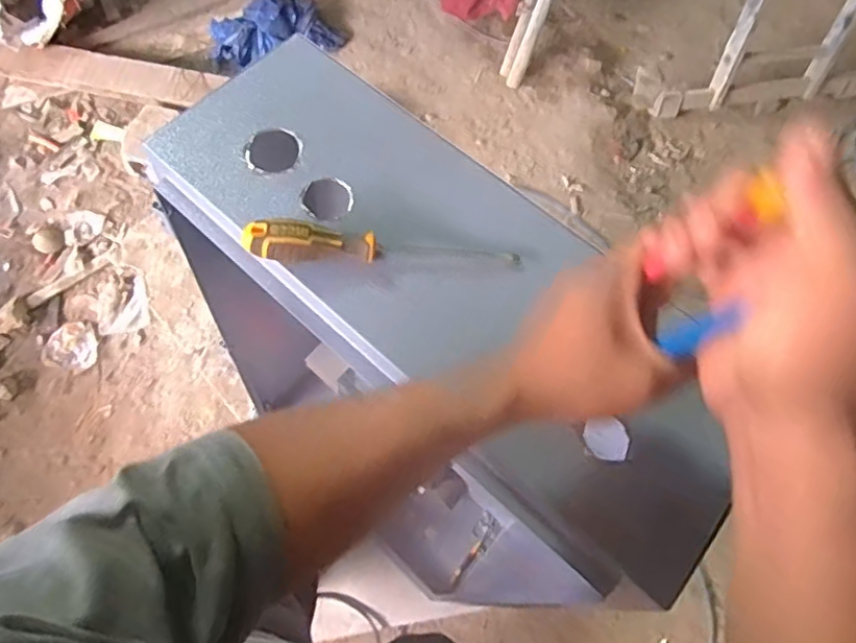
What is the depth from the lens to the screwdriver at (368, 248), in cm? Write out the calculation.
Edge pixels: (241, 246), (517, 253)
Physical size across the line of sight ≈ 22.8 cm
Size in the image = √((517 - 241)² + (253 - 246)²) = 276 px
Focal length ≈ 630 px
Distance from the camera = focal length · physical size / size in the image = 630 · 22.8 / 276 = 52.0 cm
